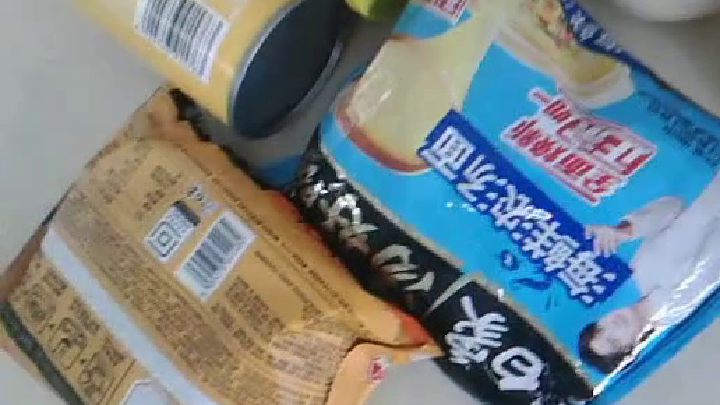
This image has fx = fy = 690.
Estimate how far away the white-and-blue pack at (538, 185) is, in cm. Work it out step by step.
Real size ≈ 15.5 cm
Endpoints: (395, 32), (685, 341)
Size in pixels = sqrt((685 - 395)^2 + (341 - 32)^2) = 424 px
Distance = focal length * real size / size in pixels = 690 * 15.5 / 424 = 25.2 cm
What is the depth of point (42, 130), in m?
0.33
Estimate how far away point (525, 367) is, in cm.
25.2
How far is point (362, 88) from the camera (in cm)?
26.5
